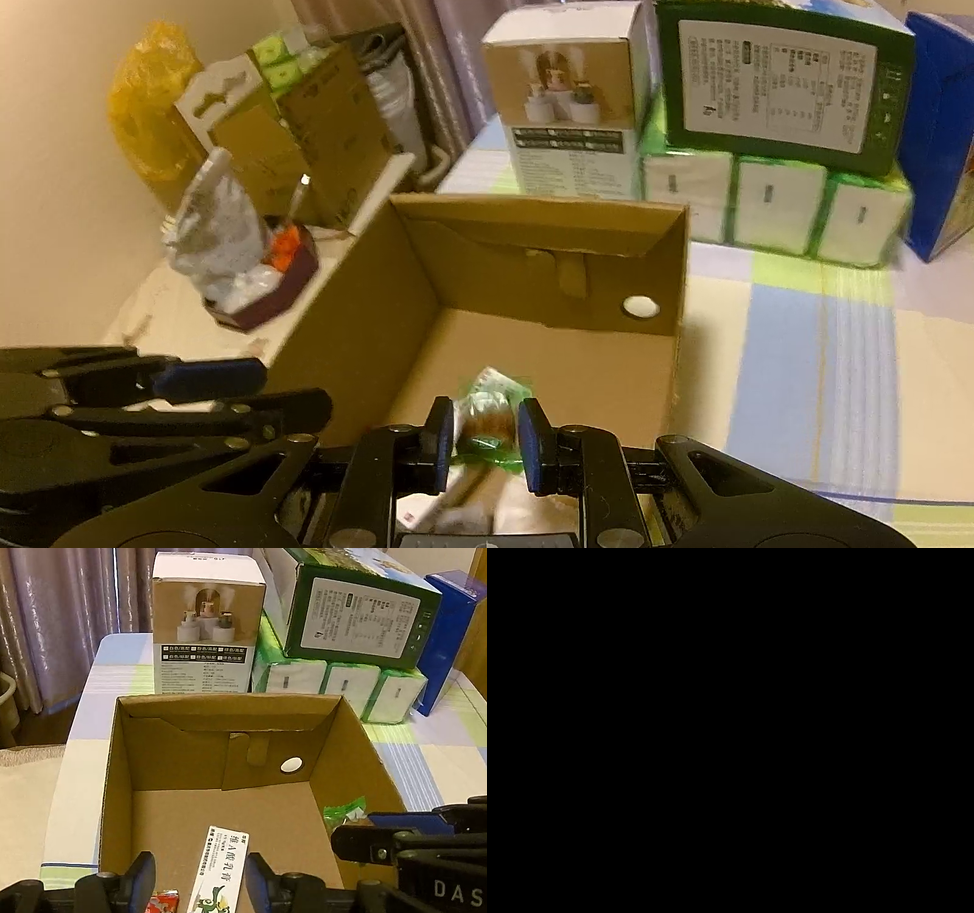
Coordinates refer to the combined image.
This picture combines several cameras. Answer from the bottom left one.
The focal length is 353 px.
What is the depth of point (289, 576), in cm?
35.3
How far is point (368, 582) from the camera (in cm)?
32.9
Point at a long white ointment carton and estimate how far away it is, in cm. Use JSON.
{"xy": [214, 887], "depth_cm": 29.0}
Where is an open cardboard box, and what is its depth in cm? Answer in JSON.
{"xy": [362, 740], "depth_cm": 28.3}
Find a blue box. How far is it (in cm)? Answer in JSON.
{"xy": [447, 636], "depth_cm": 41.0}
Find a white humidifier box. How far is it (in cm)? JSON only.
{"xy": [207, 626], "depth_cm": 40.6}
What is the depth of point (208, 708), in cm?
30.5
